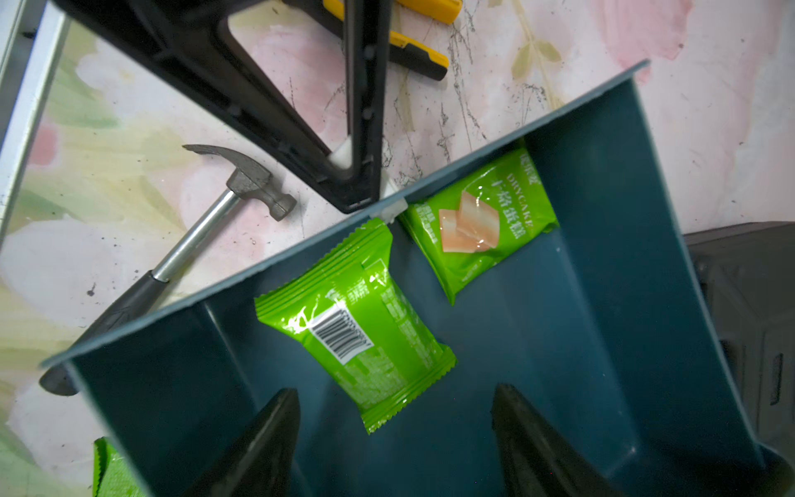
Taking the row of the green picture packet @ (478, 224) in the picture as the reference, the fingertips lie below it.
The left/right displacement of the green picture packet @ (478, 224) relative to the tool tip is 3.8 cm to the right.
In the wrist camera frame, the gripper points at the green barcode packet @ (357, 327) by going up.
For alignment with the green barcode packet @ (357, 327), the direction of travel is left.
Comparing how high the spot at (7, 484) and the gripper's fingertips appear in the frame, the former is lower.
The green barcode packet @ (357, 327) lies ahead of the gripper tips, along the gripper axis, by 1.7 cm.
